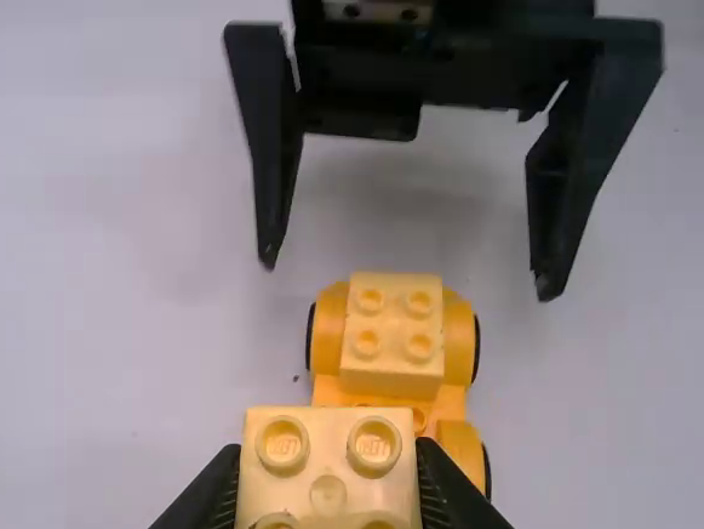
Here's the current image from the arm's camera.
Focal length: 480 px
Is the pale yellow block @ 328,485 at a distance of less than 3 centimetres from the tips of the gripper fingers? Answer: yep
